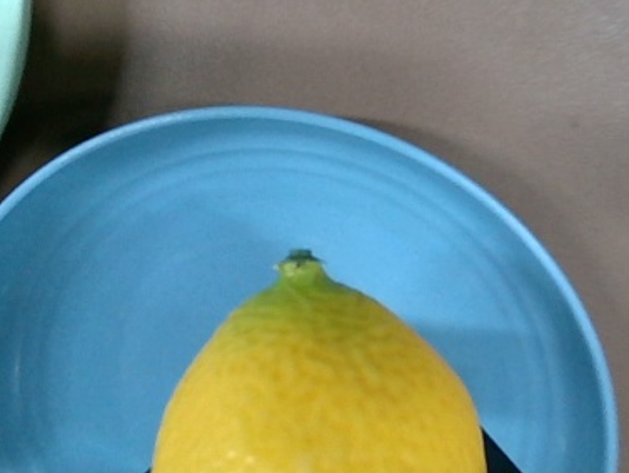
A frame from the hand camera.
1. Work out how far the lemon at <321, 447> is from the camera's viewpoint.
about 9.3 centimetres
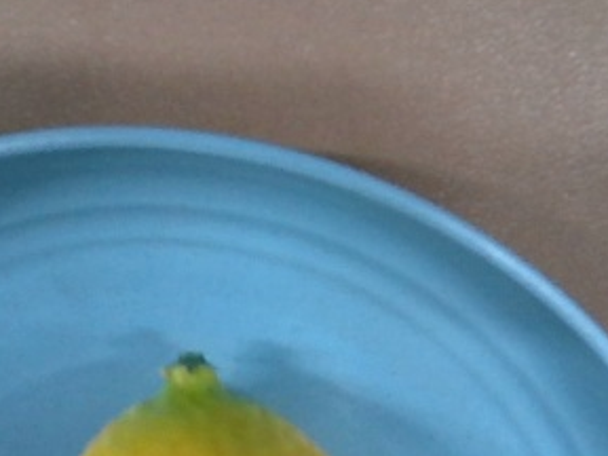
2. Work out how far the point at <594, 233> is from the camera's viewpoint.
about 14.0 centimetres
